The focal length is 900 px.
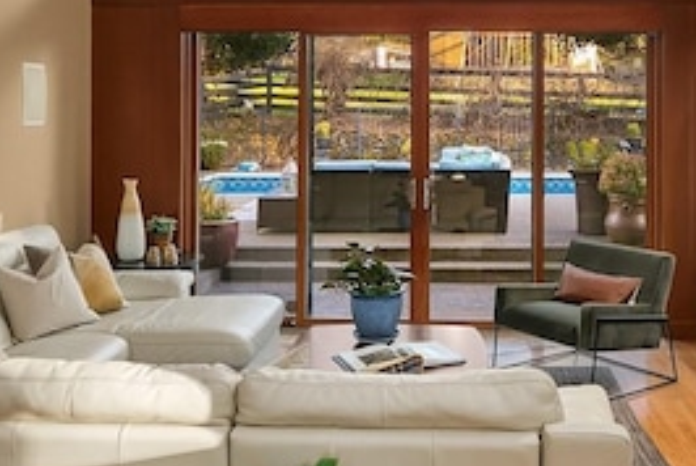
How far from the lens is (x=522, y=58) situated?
6.36 metres

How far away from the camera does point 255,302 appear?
506 centimetres

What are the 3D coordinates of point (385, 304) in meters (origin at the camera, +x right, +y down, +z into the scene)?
(0.20, 0.35, 4.54)

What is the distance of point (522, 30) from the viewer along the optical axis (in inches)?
248

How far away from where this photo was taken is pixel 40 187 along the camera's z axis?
19.2 feet

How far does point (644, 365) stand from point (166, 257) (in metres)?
3.18

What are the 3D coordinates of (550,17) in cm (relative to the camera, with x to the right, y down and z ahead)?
(145, -153, 622)

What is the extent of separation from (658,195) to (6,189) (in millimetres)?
4327

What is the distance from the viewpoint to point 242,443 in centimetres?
229

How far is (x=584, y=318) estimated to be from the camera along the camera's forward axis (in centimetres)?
494

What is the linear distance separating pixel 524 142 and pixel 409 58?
103cm

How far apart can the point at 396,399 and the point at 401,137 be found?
14.4 feet

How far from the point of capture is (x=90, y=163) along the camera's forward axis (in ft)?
21.7

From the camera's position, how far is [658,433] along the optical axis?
4.48 meters

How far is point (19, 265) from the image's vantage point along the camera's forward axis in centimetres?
492

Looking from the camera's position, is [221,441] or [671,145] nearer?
[221,441]

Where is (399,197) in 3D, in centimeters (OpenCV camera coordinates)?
(38, -27, 657)

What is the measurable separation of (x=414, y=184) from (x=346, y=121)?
68 centimetres

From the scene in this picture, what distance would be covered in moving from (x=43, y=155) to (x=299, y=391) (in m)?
4.08

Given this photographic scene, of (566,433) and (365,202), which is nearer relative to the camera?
(566,433)

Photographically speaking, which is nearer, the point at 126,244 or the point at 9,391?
the point at 9,391
